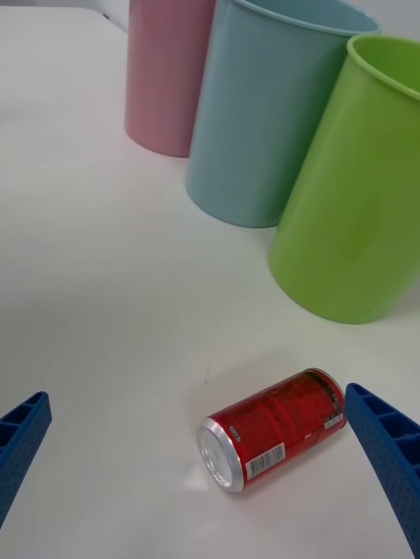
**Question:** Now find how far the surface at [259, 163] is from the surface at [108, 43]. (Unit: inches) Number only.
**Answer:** 23.3

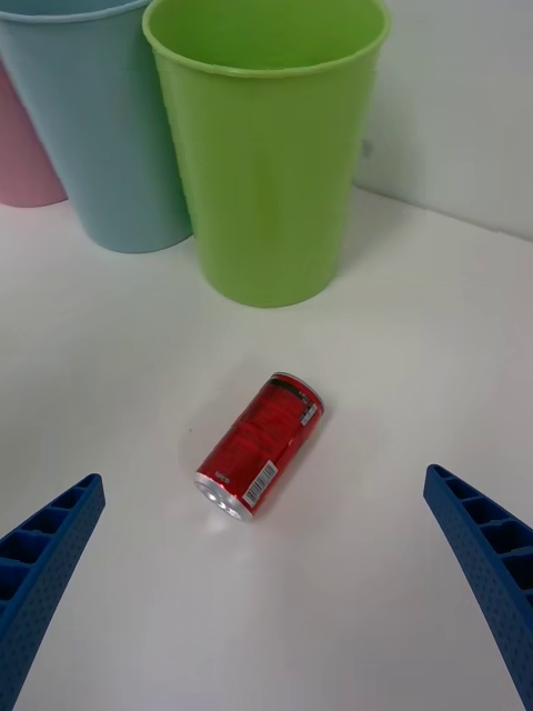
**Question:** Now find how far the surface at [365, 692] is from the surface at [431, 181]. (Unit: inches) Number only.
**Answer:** 18.7

